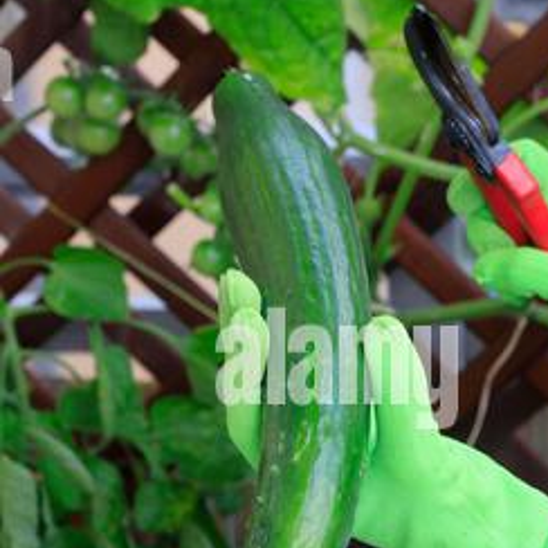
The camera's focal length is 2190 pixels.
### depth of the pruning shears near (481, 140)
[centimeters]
About 112.0 centimeters

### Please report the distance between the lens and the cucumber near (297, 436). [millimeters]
About 1007 millimeters

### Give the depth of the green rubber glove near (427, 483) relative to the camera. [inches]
About 41.8 inches

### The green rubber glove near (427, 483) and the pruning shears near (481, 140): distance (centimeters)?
About 18.5 centimeters

